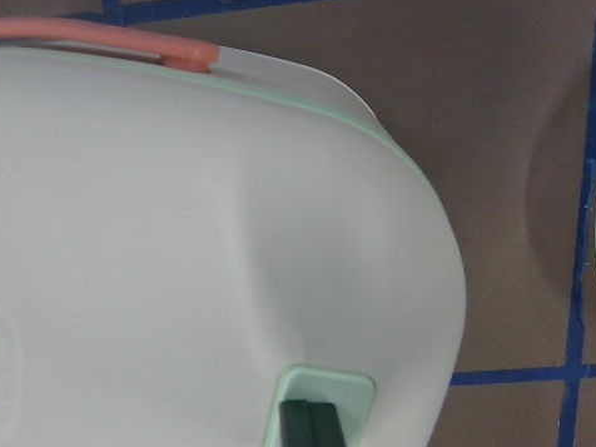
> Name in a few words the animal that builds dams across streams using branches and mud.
The beaver
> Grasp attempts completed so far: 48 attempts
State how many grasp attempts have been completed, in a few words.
48 attempts
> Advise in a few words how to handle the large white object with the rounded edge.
Grip it gently and keep it steady.
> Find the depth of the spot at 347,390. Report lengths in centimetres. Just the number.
15.3
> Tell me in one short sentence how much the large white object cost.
I can't tell its price from the photo.
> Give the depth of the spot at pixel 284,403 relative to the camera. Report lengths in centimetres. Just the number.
15.5
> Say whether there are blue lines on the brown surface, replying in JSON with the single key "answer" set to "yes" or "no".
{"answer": "yes"}
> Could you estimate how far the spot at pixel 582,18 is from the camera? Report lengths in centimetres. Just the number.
29.2
